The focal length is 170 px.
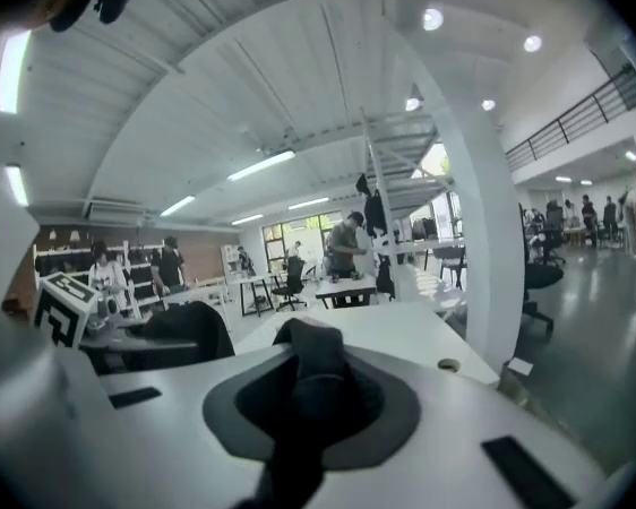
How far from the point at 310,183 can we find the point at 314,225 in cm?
111.1

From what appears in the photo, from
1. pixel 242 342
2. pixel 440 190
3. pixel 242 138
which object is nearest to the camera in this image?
pixel 242 342

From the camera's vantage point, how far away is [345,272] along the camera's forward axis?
2343 millimetres

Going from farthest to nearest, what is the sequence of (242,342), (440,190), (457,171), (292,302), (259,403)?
1. (292,302)
2. (440,190)
3. (457,171)
4. (242,342)
5. (259,403)

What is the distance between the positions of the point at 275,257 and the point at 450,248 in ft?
13.115

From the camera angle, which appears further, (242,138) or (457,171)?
(242,138)

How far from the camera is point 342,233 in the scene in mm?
2275

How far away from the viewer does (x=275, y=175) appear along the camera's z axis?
3.419m

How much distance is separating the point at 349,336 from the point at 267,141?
278.8cm

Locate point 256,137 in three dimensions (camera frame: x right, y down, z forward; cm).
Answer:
(-79.3, -150.2, 187.2)

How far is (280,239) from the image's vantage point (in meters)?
4.662

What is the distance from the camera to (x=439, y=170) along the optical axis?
416.4cm

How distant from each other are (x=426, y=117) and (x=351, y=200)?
373.7cm

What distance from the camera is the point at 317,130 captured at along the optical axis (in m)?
2.214

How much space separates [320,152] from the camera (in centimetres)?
280.8

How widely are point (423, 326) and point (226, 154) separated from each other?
10.434 ft

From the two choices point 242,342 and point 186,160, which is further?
point 186,160

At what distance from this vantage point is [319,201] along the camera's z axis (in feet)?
14.977

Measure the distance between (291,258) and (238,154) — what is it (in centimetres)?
219.2

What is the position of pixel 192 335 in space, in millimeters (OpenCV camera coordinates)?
(-136, 87, 150)

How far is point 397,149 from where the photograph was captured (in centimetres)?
125.6

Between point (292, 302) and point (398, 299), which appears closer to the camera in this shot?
point (398, 299)

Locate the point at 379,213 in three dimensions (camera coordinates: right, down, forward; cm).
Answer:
(37.0, -24.9, 97.1)
